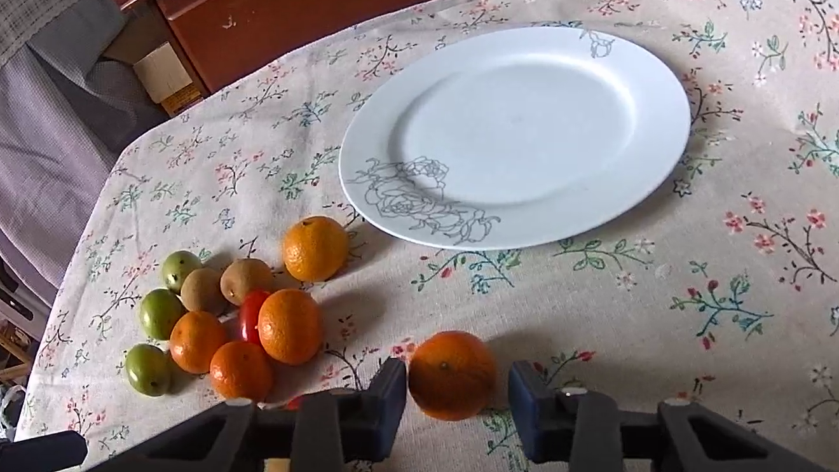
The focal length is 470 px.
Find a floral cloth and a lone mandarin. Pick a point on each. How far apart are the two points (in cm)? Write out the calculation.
Floral cloth: pixel (588, 290), depth ≈ 19.3 cm
Lone mandarin: pixel (452, 373), depth ≈ 15.8 cm
Difference across the image ≈ 6.2 cm
Depth difference = 19.3 − 15.8 = 3.5 cm
Straight-line distance = √(difference across the image² + depth difference²) = √(6.2² + 3.5²) = 7.1 cm
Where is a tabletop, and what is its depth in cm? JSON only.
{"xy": [779, 340], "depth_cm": 15.2}
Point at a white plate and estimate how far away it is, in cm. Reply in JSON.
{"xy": [659, 149], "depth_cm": 21.5}
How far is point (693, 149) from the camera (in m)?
0.219
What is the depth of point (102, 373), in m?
0.238
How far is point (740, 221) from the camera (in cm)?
19.1
